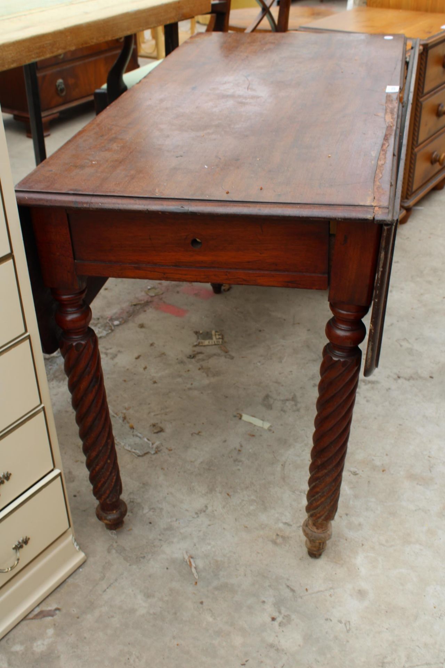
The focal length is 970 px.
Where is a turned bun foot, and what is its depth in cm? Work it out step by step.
Position in the image: (316, 537)
Opposite edges: (315, 558), (320, 522)
Span in the image = sqrt((320 - 315)^2 + (558 - 522)^2) = 36 px
Real span: about 7.7 cm
Depth = focal length * real span / span in the image = 970 * 7.7 / 36 = 207.5 cm
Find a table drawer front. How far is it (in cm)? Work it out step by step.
Position in the image: (201, 241)
Opposite edges: (73, 235), (327, 249)
Span in the image = sqrt((327 - 73)^2 + (249 - 235)^2) = 254 px
Real span: about 46.4 cm
Depth = focal length * real span / span in the image = 970 * 46.4 / 254 = 177.2 cm
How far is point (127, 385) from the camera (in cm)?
262.9
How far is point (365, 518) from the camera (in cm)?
219.4
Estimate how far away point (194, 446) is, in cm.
240.9
